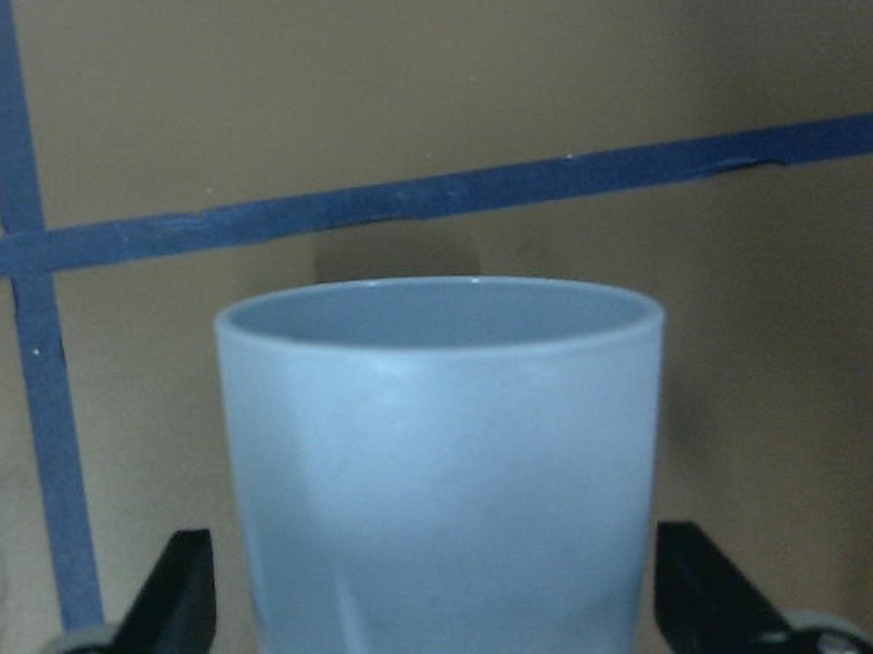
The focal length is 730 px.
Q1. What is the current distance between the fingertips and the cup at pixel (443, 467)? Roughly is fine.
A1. 0.05 metres

